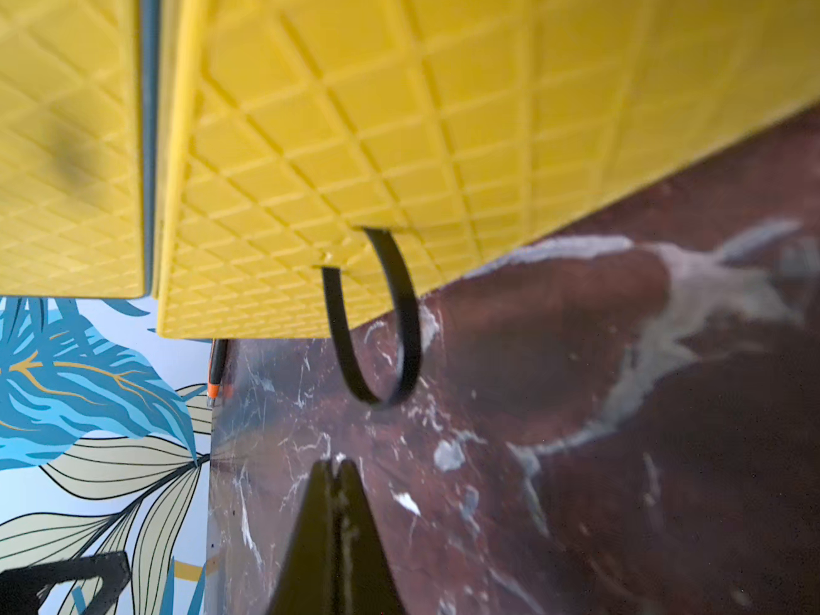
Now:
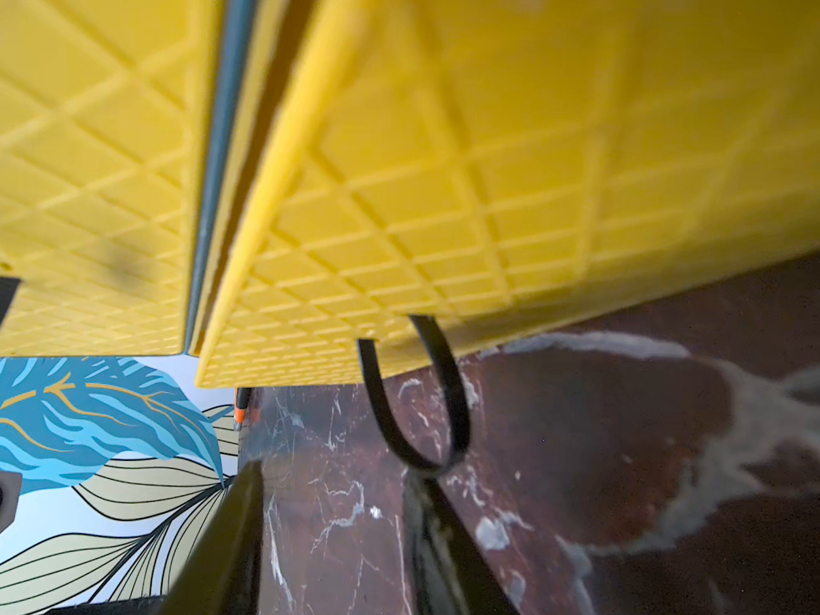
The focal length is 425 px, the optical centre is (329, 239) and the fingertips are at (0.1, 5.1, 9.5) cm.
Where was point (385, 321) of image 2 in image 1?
[342, 239]
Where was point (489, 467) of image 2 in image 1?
[448, 392]
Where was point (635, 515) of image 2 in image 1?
[579, 408]
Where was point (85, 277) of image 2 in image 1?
[29, 170]
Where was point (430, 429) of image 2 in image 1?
[393, 367]
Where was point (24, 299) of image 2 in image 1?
out of view
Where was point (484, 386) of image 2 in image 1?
[444, 314]
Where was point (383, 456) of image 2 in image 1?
[349, 403]
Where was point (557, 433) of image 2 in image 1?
[511, 345]
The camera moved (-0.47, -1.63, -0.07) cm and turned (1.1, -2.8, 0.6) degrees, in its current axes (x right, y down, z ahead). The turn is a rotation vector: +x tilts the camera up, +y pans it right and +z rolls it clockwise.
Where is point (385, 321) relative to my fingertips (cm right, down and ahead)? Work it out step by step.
Same point in image 1: (342, 239)
Lens distortion: small
With the camera's turn undone = (342, 239) rotated by (-1.1, 2.8, -0.6) degrees = (363, 247)
Shift in y = 247 - 321 = -74 px
Pixels from centre = 247 - 239 = 8 px
Depth = (focal length * move down - pixels from centre * move ahead) / shift = (425 * (-1.63) - 8 * (-0.07)) / (-74) = (-692.75 - (-0.56)) / (-74) = -692.19 / (-74) = 9.4 cm
Right of the camera = (x - centre x) * depth / focal length = (385 - 329) * 9.4 / 425 = 1.2 cm
Down from the camera = (y - centre y) * depth / focal length = (321 - 239) * 9.4 / 425 = 1.8 cm
From the fingertips = (right, down, depth) - fingertips = (1.2, 1.8, 9.4) - (0.1, 5.1, 9.5) = (1.1, -3.3, -0.1) cm
Would closing now pinch that exact spot? no
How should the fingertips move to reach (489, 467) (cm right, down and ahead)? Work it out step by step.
Same point in image 1: (448, 392)
Lens distortion: small
With the camera's turn undone = (448, 392) rotated by (-1.1, 2.8, -0.6) degrees = (473, 402)
Shift in y = 402 - 467 = -65 px
Pixels from centre = 402 - 239 = 163 px
Depth = (focal length * move down - pixels from centre * move ahead) / shift = (425 * (-1.63) - 163 * (-0.07)) / (-65) = (-692.75 - (-11.41)) / (-65) = -681.34 / (-65) = 10.5 cm
Right of the camera: about 4.0 cm
Down from the camera: about 5.3 cm
From the fingertips = (right, down, depth) - fingertips = (4.0, 5.3, 10.5) - (0.1, 5.1, 9.5) = (3.9, 0.2, 1.0) cm
Would closing now pinch that exact spot? maybe
